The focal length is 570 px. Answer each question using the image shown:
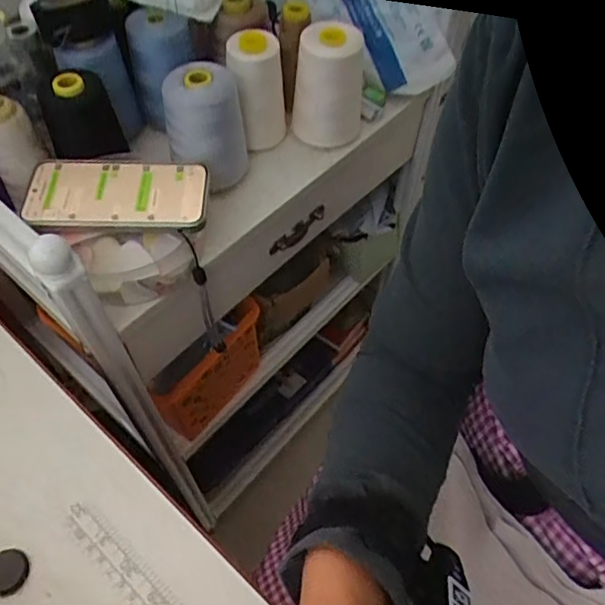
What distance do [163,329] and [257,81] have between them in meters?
0.25

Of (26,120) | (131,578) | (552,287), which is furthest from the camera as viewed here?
(26,120)

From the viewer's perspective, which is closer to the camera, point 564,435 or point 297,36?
point 564,435

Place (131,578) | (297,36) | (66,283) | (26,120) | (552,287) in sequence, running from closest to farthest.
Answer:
(552,287)
(131,578)
(66,283)
(26,120)
(297,36)

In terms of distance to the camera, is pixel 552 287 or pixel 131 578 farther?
pixel 131 578

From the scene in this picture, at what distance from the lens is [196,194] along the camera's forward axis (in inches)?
19.00

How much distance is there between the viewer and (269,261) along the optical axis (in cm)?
62.7

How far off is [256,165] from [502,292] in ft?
1.23

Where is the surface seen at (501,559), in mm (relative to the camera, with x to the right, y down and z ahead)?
(161, 208, 463)

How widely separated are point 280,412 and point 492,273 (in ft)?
2.68

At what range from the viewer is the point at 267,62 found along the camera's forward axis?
0.53 m

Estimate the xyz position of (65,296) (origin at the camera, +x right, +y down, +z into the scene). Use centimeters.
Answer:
(-16.7, -0.5, 40.3)

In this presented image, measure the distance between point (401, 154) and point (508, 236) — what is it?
488mm

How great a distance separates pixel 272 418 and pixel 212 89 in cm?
67.4

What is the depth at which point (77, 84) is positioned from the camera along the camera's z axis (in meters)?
0.49

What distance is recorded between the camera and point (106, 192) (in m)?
0.48

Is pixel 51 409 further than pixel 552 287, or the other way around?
pixel 51 409

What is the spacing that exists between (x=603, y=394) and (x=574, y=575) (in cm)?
22.7

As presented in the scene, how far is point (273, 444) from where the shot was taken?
3.422ft

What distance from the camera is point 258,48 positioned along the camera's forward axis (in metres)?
0.53

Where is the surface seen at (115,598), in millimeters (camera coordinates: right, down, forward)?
(-110, 175, 338)

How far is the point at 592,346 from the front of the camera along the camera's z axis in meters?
0.26

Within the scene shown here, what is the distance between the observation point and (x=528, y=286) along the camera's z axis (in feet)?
0.89
